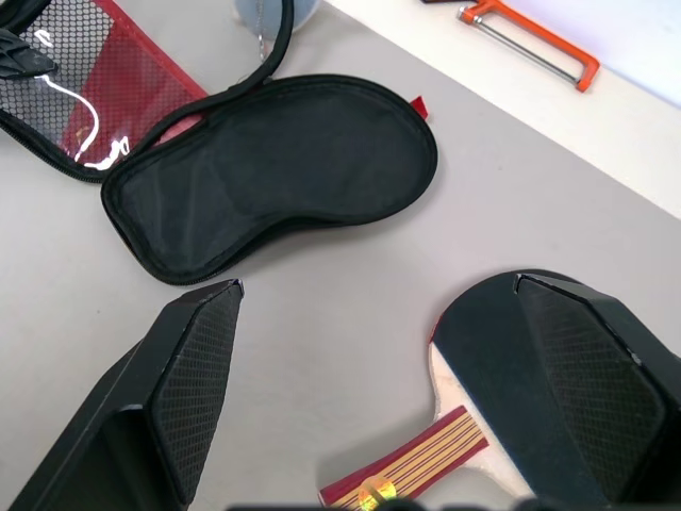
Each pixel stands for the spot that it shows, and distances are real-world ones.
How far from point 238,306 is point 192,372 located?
0.04 meters

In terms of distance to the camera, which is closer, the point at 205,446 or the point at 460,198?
the point at 205,446

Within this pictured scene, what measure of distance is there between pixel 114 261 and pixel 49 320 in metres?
0.05

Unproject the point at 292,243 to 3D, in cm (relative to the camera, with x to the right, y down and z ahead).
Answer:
(-2.9, -0.6, 30.5)

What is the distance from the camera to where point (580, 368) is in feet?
0.26

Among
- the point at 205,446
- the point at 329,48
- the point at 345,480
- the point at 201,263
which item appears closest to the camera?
the point at 205,446

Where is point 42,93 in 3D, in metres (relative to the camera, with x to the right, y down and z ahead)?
(-0.211, -0.115, 0.306)

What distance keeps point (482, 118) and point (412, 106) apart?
0.237ft

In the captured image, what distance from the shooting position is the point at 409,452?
21.7 cm

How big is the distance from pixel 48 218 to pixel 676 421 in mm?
331

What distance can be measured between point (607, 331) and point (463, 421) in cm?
18.3

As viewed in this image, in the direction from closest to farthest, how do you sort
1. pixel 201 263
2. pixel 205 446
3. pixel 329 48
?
1. pixel 205 446
2. pixel 201 263
3. pixel 329 48

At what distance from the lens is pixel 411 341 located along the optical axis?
0.28 m

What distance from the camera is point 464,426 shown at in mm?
231

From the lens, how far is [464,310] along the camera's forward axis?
0.895 feet

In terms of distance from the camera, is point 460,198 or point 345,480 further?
point 460,198

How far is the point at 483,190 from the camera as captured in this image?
356mm

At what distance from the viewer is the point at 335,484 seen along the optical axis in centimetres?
20.9

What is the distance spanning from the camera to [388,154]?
361 mm

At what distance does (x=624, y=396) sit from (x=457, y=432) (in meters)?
0.18

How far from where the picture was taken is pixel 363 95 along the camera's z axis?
1.266 ft

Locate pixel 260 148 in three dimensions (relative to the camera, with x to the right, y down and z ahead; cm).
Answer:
(-5.9, -8.4, 34.6)

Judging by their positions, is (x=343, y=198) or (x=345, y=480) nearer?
(x=345, y=480)
